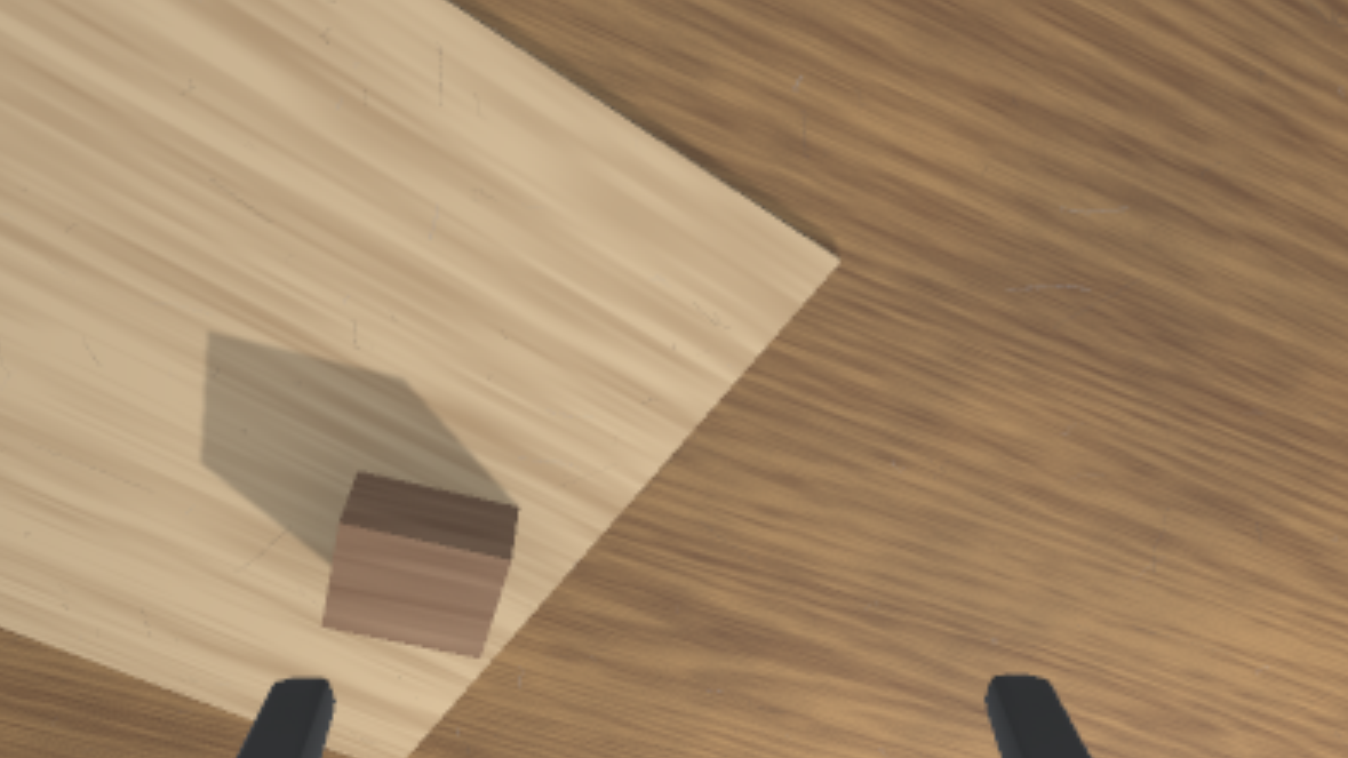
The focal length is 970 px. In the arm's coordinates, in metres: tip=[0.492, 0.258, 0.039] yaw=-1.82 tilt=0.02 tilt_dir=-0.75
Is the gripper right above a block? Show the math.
Block: pixel (420, 564)
Going straight down, the gripper lands at: (642, 220)
Error right in the picture: about -0.057 m
Error up in the picture: about -0.081 m
Picture right, in the arm's axes = (cos(yaw), sin(yaw)) = (cos(-1.82), sin(-1.82)) = (-0.247, -0.969)
Picture up, in the arm's axes = (-sin(yaw), cos(yaw)) = (0.969, -0.247)
Move = error right * picture right + error up * picture up = -0.057 * (-0.247, -0.969) + (-0.081) * (0.969, -0.247) = (-0.064, 0.075) m
New position = tip + move = (0.492, 0.258) + (-0.064, 0.075) = (0.428, 0.333) m
Length of the move = sqrt((-0.064)^2 + 0.075^2) = 0.099 m
Lined up (within 0.02 m)? 0.099 >= 0.02, so no
